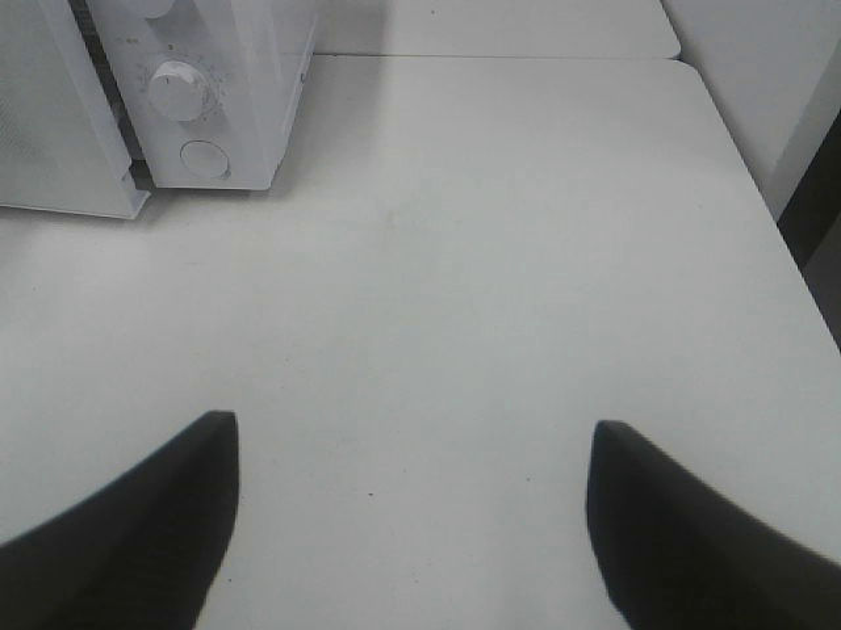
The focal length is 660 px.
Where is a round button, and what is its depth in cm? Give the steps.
Position in the image: (203, 156)
Opposite edges: (181, 159), (227, 159)
Size in the image = 227 - 181 = 46 px
Real size: about 3.5 cm
Depth = focal length * real size / size in the image = 660 * 3.5 / 46 = 50.2 cm
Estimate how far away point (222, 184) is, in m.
0.521
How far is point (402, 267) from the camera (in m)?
0.485
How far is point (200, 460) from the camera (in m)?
0.101
